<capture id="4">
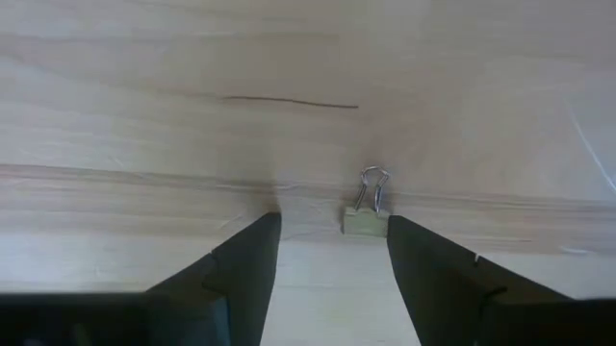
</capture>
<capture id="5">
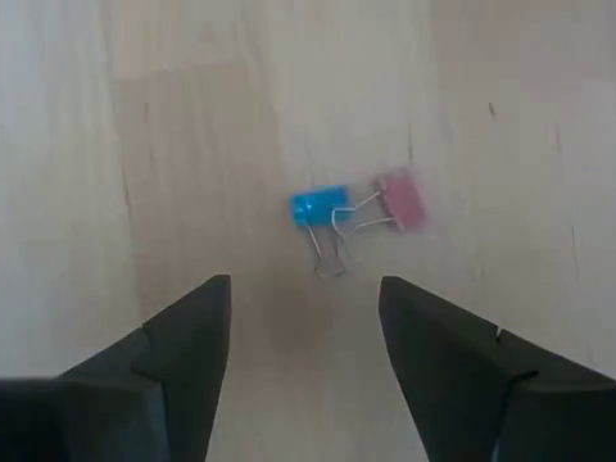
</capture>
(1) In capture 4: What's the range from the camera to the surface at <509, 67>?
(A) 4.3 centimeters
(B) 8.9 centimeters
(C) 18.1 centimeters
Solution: (B)
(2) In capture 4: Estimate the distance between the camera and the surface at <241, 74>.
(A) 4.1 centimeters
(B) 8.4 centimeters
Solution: (B)
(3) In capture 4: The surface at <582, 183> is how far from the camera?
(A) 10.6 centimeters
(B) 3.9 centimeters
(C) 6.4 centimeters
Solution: (A)
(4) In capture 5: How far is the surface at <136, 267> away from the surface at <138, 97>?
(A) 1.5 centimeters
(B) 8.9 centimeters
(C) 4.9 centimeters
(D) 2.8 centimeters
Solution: (C)
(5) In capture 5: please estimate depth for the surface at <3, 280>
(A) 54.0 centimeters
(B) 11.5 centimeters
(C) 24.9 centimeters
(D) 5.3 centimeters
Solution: (B)
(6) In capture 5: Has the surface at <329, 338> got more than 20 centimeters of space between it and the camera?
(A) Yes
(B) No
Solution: (B)
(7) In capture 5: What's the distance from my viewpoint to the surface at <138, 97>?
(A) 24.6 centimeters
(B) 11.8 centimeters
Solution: (B)
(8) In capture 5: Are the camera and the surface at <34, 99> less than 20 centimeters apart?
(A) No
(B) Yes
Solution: (B)
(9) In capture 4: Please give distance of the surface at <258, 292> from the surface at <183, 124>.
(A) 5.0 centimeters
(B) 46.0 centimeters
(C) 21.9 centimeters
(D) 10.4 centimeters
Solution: (A)
